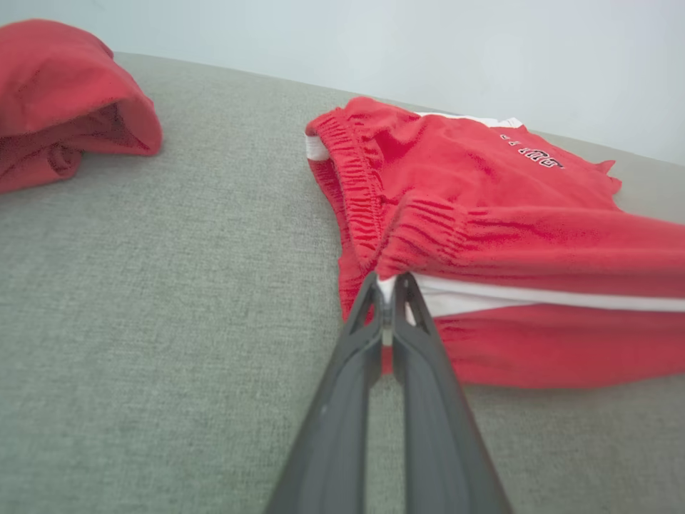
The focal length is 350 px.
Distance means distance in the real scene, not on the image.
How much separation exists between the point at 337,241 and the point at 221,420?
4.12 inches

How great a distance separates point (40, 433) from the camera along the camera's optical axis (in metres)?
0.12

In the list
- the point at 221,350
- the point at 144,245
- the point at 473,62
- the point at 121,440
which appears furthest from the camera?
the point at 473,62

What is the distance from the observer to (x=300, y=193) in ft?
0.73

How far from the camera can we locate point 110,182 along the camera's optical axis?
0.21m

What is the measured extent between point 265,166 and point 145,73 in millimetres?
193

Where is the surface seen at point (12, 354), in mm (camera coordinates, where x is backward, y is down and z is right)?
(-138, 37, -126)

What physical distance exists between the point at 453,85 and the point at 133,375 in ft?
2.04

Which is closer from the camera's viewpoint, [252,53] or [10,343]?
[10,343]

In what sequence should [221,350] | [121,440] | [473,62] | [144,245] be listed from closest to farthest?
[121,440] → [221,350] → [144,245] → [473,62]

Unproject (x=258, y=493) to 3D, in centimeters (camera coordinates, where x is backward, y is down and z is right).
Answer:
(-11.8, 8.2, -2.9)

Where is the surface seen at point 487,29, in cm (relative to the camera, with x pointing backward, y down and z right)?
(-53.0, -36.2, 23.0)

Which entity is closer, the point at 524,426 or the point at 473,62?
the point at 524,426

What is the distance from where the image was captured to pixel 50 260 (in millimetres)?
167

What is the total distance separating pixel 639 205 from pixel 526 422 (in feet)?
0.89

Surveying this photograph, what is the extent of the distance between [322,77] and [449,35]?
0.704 feet

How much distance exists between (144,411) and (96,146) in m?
0.16

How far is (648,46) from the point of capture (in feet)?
1.71

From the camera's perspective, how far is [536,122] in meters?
0.61

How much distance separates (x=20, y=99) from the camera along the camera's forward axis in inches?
6.23

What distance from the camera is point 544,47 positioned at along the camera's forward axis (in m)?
0.54

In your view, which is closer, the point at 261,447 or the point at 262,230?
the point at 261,447

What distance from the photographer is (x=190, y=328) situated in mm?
153
